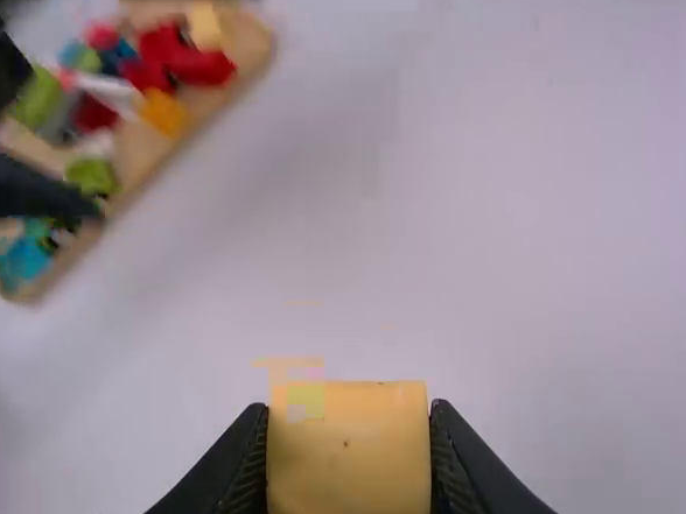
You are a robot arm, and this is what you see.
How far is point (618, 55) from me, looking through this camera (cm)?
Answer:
Around 30.8 centimetres.
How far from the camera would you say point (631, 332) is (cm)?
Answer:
It's 23.8 centimetres away.
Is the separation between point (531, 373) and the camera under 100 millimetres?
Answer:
No.
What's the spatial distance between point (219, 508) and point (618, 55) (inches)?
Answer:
About 14.3 inches.
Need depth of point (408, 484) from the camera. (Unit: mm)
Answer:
Somewhere near 83 millimetres.
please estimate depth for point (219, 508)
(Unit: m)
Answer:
Estimated at 0.060 metres.
